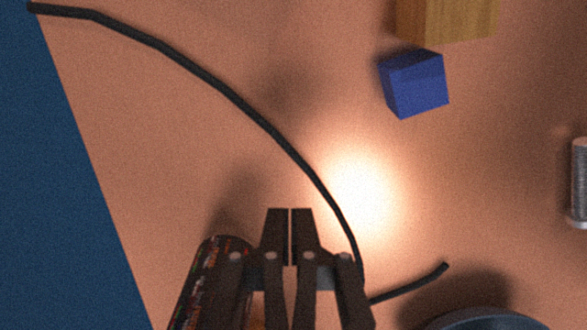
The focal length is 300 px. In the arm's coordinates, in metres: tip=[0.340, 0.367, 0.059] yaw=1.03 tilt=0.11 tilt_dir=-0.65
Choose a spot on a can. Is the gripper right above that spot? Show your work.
Can: pixel (207, 281)
Where the gripper would land: (290, 167)
Gap right in the picture ≈ -0.057 m
Gap up in the picture ≈ -0.060 m
Picture right, in the arm's axes = (cos(yaw), sin(yaw)) = (cos(1.03), sin(1.03)) = (0.515, 0.857)
Picture up, in the arm's axes = (-sin(yaw), cos(yaw)) = (-0.857, 0.515)
Move = gap right × picture right + gap up × picture up = -0.057 × (0.515, 0.857) + (-0.060) × (-0.857, 0.515) = (0.022, -0.080) m
New position = tip + move = (0.340, 0.367) + (0.022, -0.080) = (0.362, 0.287) m
Distance to move = √(0.022² + (-0.080)²) = 0.083 m
Lined up (within 0.02 m)? 0.083 ≥ 0.02, so no
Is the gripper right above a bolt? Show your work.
Bolt: pixel (578, 185)
Where the gripper would land: (290, 167)
Gap right in the picture ≈ 0.210 m
Gap up in the picture ≈ -0.009 m
Picture right, in the arm's axes = (cos(yaw), sin(yaw)) = (cos(1.03), sin(1.03)) = (0.515, 0.857)
Picture up, in the arm's axes = (-sin(yaw), cos(yaw)) = (-0.857, 0.515)
Move = gap right × picture right + gap up × picture up = 0.210 × (0.515, 0.857) + (-0.009) × (-0.857, 0.515) = (0.116, 0.175) m
New position = tip + move = (0.340, 0.367) + (0.116, 0.175) = (0.456, 0.542) m
Distance to move = √(0.116² + 0.175²) = 0.210 m
Lined up (within 0.02 m)? 0.210 ≥ 0.02, so no
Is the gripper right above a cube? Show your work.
Cube: pixel (414, 82)
Where the gripper would land: (290, 167)
Gap right in the picture ≈ 0.070 m
Gap up in the picture ≈ 0.069 m
Picture right, in the arm's axes = (cos(yaw), sin(yaw)) = (cos(1.03), sin(1.03)) = (0.515, 0.857)
Picture up, in the arm's axes = (-sin(yaw), cos(yaw)) = (-0.857, 0.515)
Move = gap right × picture right + gap up × picture up = 0.070 × (0.515, 0.857) + 0.069 × (-0.857, 0.515) = (-0.023, 0.096) m
New position = tip + move = (0.340, 0.367) + (-0.023, 0.096) = (0.317, 0.463) m
Distance to move = √((-0.023)² + 0.096²) = 0.099 m
Lined up (within 0.02 m)? 0.099 ≥ 0.02, so no
